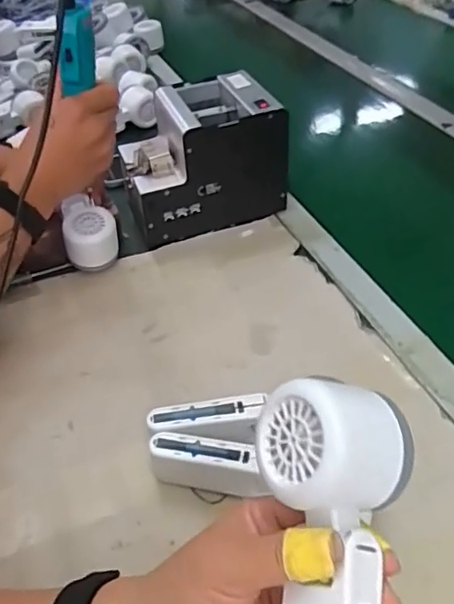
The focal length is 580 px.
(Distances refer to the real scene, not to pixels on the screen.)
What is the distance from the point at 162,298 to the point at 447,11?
1044 mm

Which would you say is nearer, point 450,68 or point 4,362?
point 4,362

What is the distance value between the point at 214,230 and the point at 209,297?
112mm

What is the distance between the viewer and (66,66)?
0.522 meters

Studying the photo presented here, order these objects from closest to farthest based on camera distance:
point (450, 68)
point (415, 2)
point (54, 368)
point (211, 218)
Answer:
point (54, 368) < point (211, 218) < point (415, 2) < point (450, 68)

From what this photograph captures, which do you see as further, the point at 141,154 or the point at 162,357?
the point at 141,154

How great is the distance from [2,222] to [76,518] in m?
0.263

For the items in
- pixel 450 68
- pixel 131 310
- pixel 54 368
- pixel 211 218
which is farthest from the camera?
pixel 450 68

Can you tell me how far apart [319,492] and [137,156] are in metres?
0.495

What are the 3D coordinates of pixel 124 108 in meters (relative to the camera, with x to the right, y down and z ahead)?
(-0.158, -0.298, 0.860)

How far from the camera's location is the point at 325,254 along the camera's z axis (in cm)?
67.0

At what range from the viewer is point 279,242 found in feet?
2.280

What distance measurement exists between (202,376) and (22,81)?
0.660 m

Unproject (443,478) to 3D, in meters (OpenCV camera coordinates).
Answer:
(0.168, 0.136, 0.464)

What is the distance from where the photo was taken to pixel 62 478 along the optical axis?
1.557ft

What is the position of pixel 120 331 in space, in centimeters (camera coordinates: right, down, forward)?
(-11.0, 3.0, 59.3)

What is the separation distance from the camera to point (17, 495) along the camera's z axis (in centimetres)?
46.4

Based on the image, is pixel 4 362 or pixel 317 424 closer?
pixel 317 424

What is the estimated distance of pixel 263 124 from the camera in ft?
2.057

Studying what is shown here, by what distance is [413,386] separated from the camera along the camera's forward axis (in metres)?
0.530

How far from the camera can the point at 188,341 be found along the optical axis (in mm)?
583

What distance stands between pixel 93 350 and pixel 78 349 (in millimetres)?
16

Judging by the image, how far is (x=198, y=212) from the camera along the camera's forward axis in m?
0.679
